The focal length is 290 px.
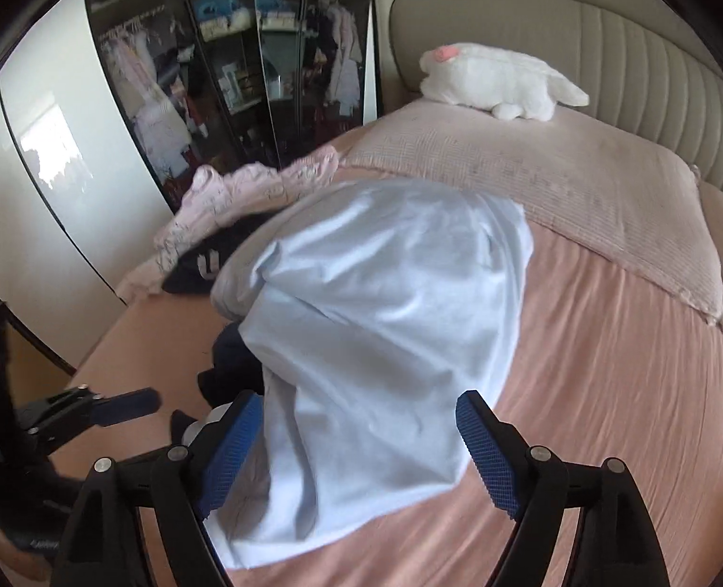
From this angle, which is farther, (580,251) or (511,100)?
(511,100)

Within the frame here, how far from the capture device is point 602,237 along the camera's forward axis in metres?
0.249

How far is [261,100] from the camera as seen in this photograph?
3.585 ft

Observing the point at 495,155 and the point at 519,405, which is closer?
the point at 519,405

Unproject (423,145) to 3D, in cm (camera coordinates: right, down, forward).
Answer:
(8.6, -20.6, 36.1)

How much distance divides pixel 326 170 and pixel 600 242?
14.51 inches

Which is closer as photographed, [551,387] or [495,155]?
[551,387]

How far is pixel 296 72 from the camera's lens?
3.627 feet

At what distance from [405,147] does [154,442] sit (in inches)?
17.83

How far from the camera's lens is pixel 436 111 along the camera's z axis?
15.26 inches

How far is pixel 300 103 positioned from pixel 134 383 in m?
1.468

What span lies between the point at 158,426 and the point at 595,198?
52.0 centimetres

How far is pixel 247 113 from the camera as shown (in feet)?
3.543

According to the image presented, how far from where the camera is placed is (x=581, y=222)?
10.33 inches

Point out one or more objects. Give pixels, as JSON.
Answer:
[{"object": "glass wardrobe", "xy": [248, 80]}]

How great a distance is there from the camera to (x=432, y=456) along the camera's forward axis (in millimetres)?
125

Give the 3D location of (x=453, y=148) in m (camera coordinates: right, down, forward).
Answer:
(0.122, -0.195, 0.343)

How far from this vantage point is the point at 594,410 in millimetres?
156
